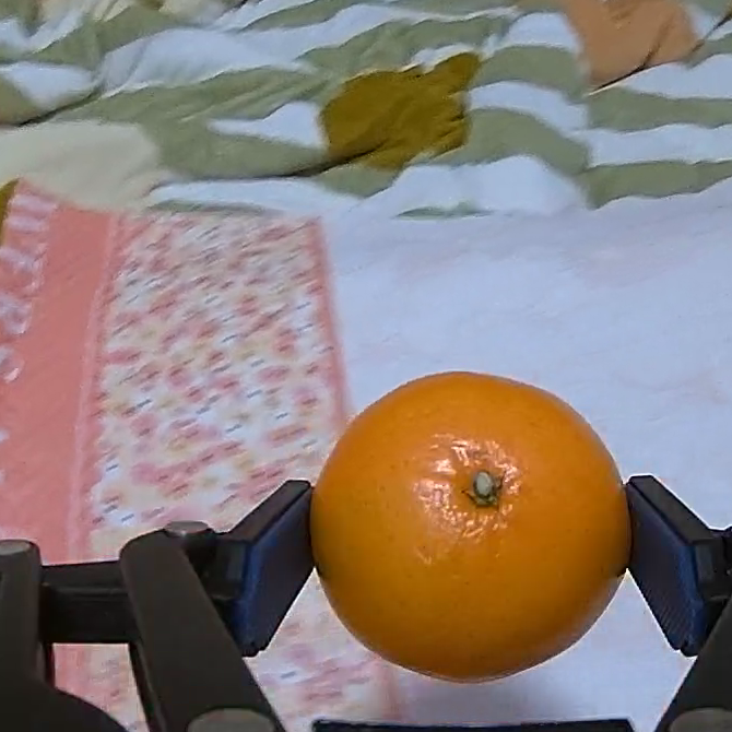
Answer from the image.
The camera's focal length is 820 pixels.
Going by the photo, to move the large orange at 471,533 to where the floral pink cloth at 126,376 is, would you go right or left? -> left
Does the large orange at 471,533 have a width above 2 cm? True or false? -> true
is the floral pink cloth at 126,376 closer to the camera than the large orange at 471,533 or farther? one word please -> farther
